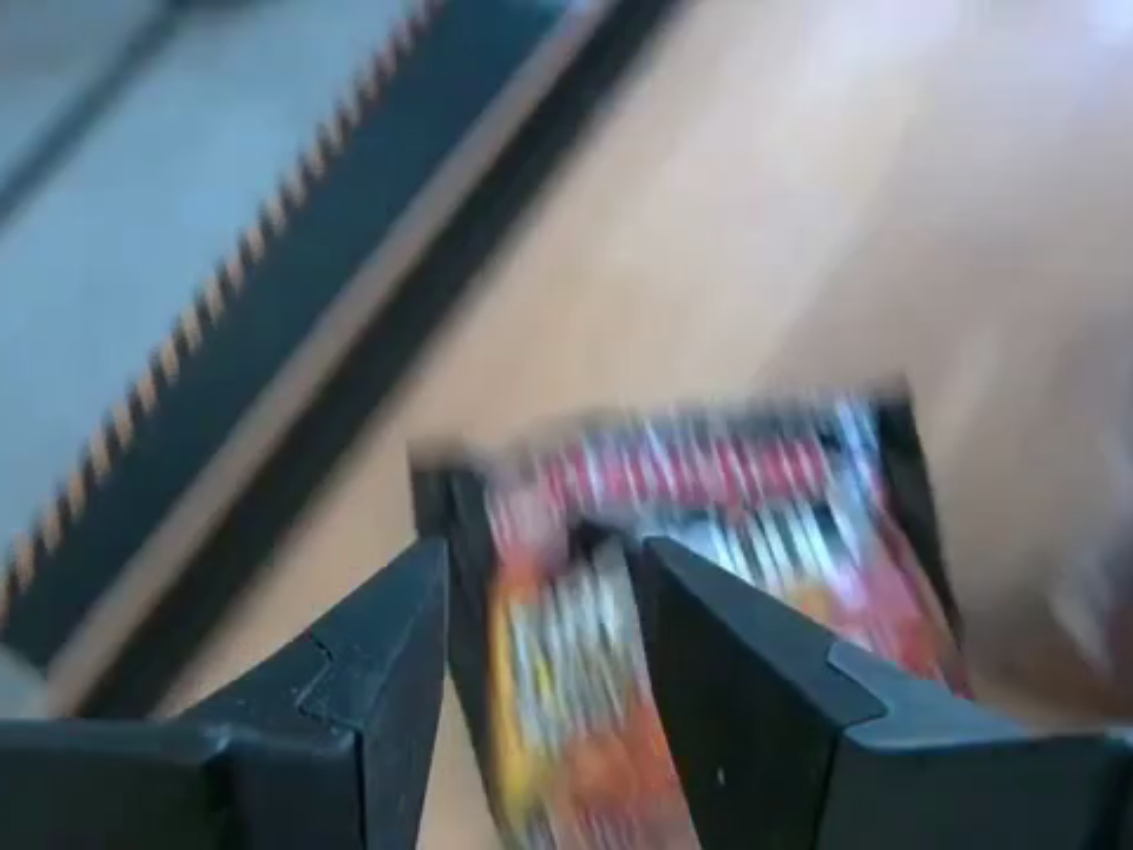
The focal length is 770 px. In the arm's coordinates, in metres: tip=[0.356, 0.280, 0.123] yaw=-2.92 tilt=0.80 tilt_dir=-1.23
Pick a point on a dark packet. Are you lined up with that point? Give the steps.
Dark packet: pixel (546, 650)
Where the gripper would land if lowered straight down: (556, 661)
Offset right in the picture ≈ -0.002 m
Offset up in the picture ≈ 0.002 m
Picture right, in the arm's axes = (cos(yaw), sin(yaw)) = (cos(-2.92), sin(-2.92)) = (-0.976, -0.220)
Picture up, in the arm's axes = (-sin(yaw), cos(yaw)) = (0.220, -0.976)
Move = offset right × picture right + offset up × picture up = -0.002 × (-0.976, -0.220) + 0.002 × (0.220, -0.976) = (0.002, -0.002) m
Target = tip + move = (0.356, 0.280) + (0.002, -0.002) = (0.358, 0.278) m
Length of the move = √(0.002² + (-0.002)²) = 0.003 m
Lined up (within 0.02 m)? 0.003 < 0.02, so yes
